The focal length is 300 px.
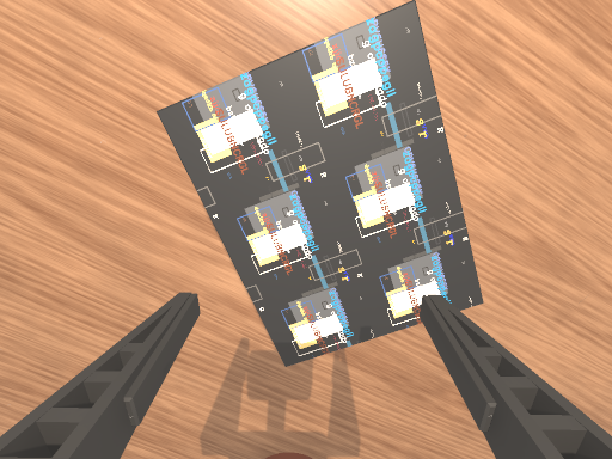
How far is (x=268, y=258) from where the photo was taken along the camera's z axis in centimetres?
17.5

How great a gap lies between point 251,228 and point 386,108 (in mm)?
94

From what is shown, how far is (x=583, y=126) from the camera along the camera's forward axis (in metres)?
0.248

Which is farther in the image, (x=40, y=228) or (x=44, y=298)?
(x=44, y=298)

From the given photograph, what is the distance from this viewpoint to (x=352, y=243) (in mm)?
173

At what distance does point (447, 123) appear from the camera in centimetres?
24.6

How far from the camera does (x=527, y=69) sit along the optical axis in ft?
0.770

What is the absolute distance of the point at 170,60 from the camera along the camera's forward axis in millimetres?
229

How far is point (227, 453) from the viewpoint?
1.180 ft

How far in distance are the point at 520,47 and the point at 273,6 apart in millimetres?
188

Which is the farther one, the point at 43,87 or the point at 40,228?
the point at 40,228

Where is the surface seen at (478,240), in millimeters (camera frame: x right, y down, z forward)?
(159, 10, 279)

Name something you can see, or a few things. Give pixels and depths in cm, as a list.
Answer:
- box (332,187): 16.2 cm

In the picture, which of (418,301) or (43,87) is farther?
(43,87)

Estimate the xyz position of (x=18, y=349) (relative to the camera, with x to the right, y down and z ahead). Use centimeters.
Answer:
(-29.3, 12.2, 30.9)

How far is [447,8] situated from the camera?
0.221 meters

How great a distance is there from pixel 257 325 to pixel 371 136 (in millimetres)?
223

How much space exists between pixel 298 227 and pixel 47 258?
259 millimetres
